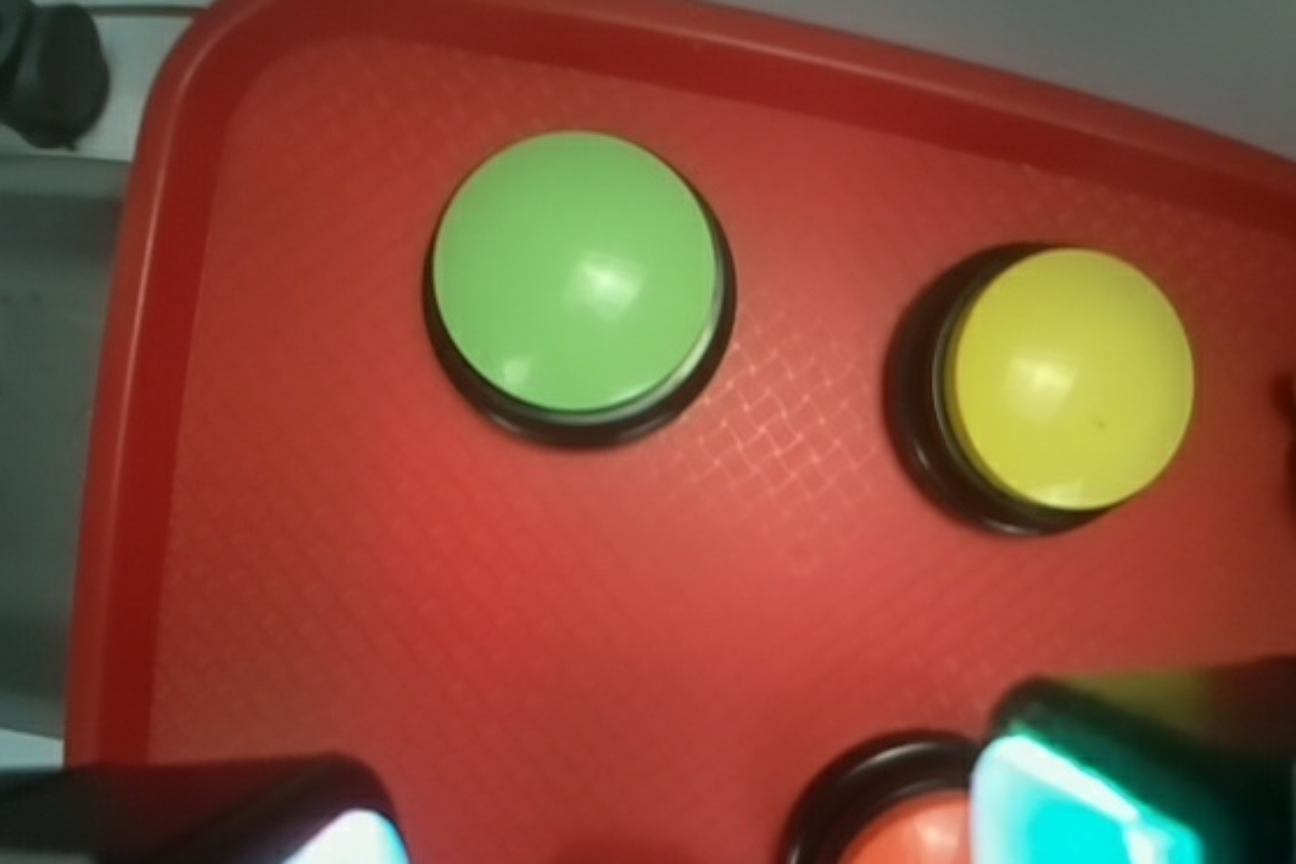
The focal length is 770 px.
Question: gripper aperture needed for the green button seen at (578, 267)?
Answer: 7.3cm

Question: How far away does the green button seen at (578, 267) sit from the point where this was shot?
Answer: 18.9cm

